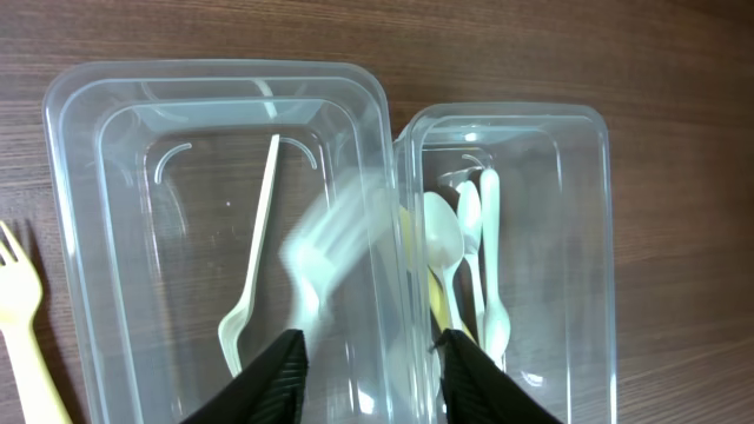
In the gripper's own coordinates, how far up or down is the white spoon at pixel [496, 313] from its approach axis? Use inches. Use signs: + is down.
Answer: +5.5
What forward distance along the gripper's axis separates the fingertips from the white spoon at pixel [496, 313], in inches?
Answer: 6.9
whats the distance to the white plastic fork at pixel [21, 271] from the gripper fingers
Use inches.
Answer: 9.0
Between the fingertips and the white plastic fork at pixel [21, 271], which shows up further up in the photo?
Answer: the white plastic fork at pixel [21, 271]
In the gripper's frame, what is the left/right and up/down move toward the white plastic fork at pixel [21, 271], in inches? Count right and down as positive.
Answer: [-7.8, +1.9]
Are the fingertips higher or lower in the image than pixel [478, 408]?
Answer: higher
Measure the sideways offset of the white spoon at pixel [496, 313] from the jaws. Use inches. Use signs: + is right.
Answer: +3.9
